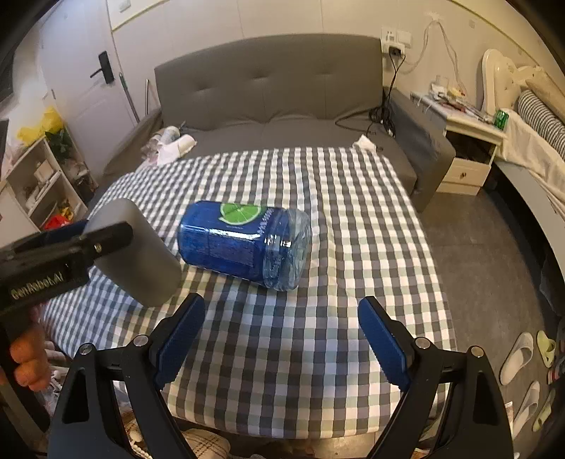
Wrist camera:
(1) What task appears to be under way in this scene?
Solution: Handling objects on a table
(2) What depth would a depth sensor at the camera report for the cup located at 138,254? I need it in meters.
Solution: approx. 0.154 m
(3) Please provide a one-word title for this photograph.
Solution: Tabletop
(4) nearer the camera? the blue bottle located at 244,244 or the grey sofa located at 268,85
Solution: the blue bottle
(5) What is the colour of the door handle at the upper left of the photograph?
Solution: The door handle is black.
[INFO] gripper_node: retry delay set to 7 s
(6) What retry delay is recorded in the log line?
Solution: The recorded retry delay is 7 s.
(7) Camera distance of the checked cloth located at 353,247? I need it in meters.
Solution: approx. 0.221 m
(8) Is it the case that pixel 285,346 is closer to the camera than pixel 259,166? (yes/no)
Solution: yes
